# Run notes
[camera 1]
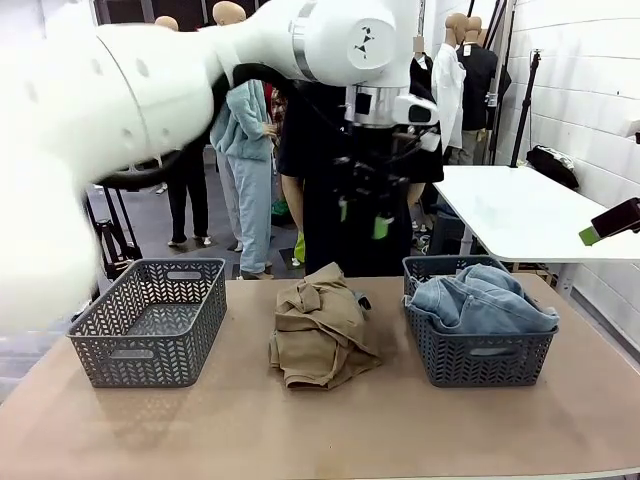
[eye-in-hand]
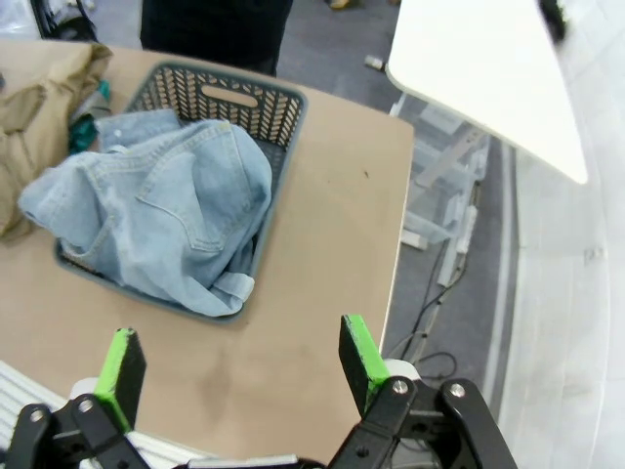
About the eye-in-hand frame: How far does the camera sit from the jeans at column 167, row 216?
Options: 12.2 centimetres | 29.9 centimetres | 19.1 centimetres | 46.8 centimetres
29.9 centimetres

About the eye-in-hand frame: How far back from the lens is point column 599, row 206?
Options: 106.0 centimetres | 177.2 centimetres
106.0 centimetres

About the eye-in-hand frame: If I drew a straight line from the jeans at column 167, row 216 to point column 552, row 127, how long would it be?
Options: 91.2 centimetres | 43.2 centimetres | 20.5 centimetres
91.2 centimetres

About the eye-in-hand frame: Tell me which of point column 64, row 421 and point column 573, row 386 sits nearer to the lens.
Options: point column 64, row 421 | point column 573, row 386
point column 64, row 421

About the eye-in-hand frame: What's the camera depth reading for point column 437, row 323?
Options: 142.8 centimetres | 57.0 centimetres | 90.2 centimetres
142.8 centimetres

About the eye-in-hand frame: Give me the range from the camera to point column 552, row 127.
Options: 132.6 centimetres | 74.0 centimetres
74.0 centimetres

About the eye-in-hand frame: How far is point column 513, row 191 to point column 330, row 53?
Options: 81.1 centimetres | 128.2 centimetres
128.2 centimetres

